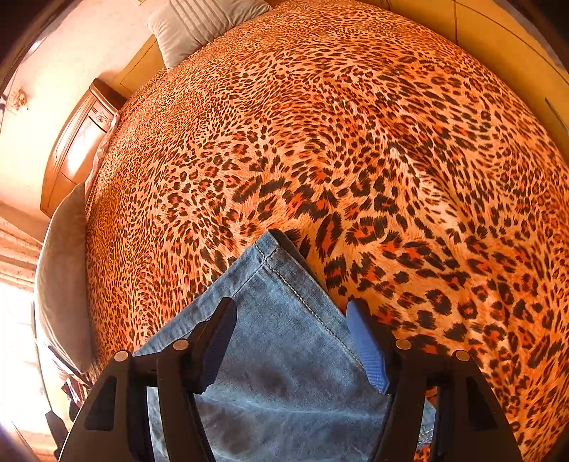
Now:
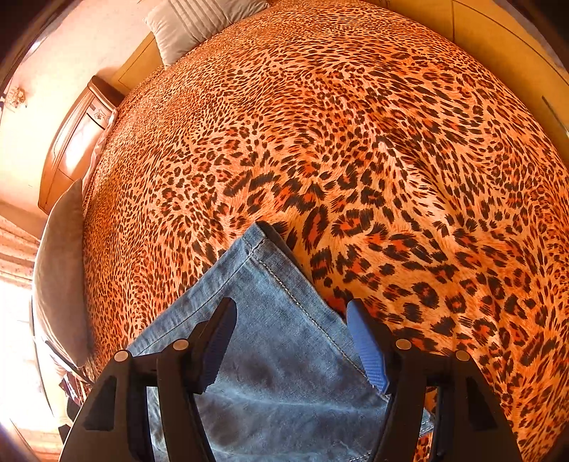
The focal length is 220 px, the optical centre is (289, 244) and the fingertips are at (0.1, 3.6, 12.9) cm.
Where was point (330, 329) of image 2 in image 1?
[346, 338]
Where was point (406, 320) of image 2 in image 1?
[420, 327]
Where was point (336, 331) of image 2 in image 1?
[351, 339]
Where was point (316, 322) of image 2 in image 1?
[331, 331]
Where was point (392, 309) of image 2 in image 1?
[406, 316]
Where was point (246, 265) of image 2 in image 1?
[259, 274]
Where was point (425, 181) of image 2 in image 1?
[437, 188]
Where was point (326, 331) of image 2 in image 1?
[341, 340]
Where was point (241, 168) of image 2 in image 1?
[250, 174]
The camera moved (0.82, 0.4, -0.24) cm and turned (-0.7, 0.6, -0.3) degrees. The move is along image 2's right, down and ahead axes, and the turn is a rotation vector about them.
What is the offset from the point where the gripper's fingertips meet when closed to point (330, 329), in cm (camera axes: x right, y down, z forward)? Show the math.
Match in image 1: (346, 338)
Lens distortion: too large to triangulate
Depth by eye ≈ 13.1 cm
Right of the camera ≈ 2.7 cm
Down from the camera ≈ 5.5 cm
From the fingertips = (right, down, depth) - fingertips = (2.7, 5.5, 13.1) - (0.1, 3.6, 12.9) = (2.6, 1.9, 0.2) cm
Would closing now pinch that exact spot? maybe
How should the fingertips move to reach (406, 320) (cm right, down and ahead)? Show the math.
Match in image 1: (420, 327)
Lens distortion: too large to triangulate
Depth by eye ≈ 12.0 cm
Right of the camera ≈ 7.5 cm
Down from the camera ≈ 4.9 cm
From the fingertips = (right, down, depth) - fingertips = (7.5, 4.9, 12.0) - (0.1, 3.6, 12.9) = (7.4, 1.3, -0.9) cm
Would closing now pinch that exact spot? no
